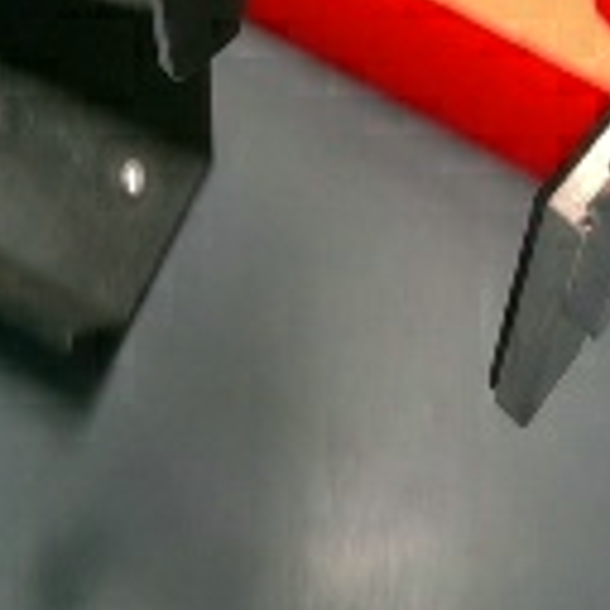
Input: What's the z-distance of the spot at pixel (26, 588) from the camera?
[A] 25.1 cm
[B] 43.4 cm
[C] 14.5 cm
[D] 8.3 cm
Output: [A] 25.1 cm
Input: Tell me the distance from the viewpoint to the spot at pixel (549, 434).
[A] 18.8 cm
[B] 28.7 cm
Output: [B] 28.7 cm
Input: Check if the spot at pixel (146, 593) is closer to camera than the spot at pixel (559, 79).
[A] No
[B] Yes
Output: [B] Yes
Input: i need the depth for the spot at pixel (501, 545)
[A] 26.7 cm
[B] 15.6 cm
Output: [A] 26.7 cm
